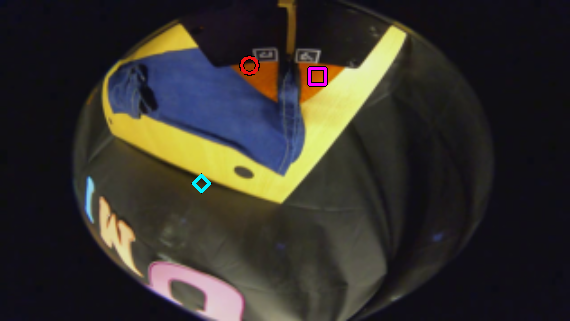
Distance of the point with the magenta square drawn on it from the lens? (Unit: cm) 8.7
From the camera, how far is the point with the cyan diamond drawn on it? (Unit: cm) 37.2
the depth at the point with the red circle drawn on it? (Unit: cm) 7.4
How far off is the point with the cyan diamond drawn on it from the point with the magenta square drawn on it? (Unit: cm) 42.6
